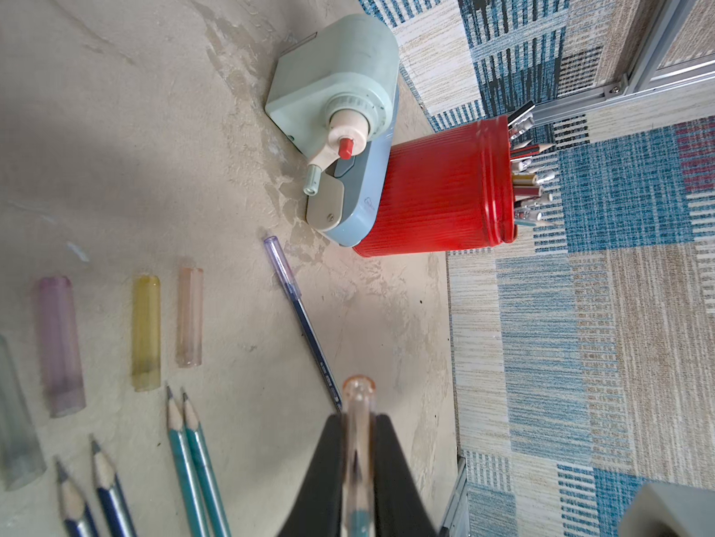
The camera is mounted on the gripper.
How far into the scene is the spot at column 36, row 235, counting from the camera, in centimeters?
I'd say 11.1 centimeters.

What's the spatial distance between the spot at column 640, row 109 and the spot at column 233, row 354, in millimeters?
approx 830 millimeters

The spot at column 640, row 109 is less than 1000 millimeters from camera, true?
Yes.

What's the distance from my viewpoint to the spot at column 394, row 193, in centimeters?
Depth: 26.0 centimeters.

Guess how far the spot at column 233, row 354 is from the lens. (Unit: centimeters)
Close to 17.9 centimeters.

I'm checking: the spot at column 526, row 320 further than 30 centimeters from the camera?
Yes.

